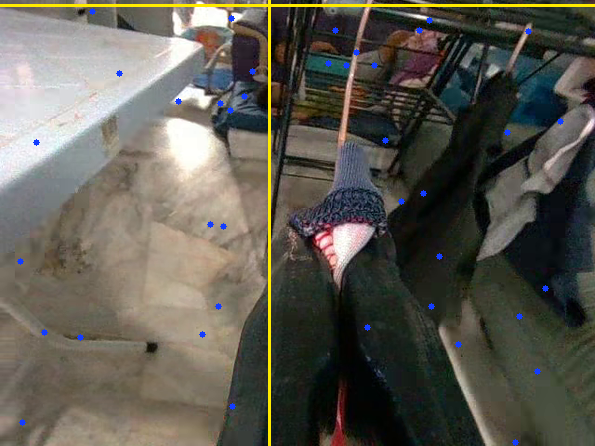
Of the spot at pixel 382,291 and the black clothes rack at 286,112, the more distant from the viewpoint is the black clothes rack at 286,112.
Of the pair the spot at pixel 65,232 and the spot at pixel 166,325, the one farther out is the spot at pixel 65,232.
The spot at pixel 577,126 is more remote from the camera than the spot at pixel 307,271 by forty-seven centimetres.
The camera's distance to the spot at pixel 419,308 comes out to seven centimetres.
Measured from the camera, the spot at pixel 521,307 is eighty-five centimetres away.
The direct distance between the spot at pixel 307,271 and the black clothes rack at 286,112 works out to one hundred one centimetres.
